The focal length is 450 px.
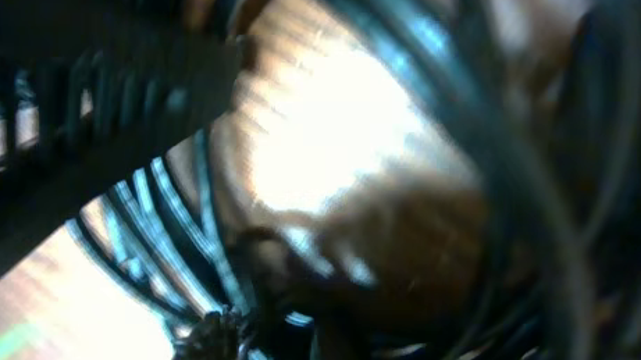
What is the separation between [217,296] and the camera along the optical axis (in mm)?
127

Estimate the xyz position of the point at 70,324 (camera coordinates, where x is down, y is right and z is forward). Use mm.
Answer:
(64, -110, 189)

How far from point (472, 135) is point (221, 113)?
5.5 centimetres

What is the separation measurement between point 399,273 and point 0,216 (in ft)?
0.251

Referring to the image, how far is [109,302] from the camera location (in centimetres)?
16.6

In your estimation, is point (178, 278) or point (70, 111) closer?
point (70, 111)

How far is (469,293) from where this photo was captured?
9.4 centimetres

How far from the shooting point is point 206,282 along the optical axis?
12.9 centimetres

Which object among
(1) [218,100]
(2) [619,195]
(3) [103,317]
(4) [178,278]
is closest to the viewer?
(2) [619,195]

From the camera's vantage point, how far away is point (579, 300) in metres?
0.081

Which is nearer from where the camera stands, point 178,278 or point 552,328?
point 552,328

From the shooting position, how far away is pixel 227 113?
10.6 cm

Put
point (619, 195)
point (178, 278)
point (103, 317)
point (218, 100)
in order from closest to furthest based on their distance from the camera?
point (619, 195) < point (218, 100) < point (178, 278) < point (103, 317)

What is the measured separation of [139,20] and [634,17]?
0.073 m

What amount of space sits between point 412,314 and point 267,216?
0.133ft

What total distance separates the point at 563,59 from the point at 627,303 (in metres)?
0.041

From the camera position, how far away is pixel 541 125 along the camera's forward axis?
0.076m

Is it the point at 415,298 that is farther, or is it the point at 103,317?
the point at 103,317

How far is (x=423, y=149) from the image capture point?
88 mm

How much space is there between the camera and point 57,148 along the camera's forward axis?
7.4cm

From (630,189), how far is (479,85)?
2.7 cm

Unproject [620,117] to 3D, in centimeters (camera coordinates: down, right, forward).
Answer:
(-0.9, 4.4, 7.0)

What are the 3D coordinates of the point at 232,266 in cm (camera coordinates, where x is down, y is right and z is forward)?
(2.3, -2.4, 12.1)
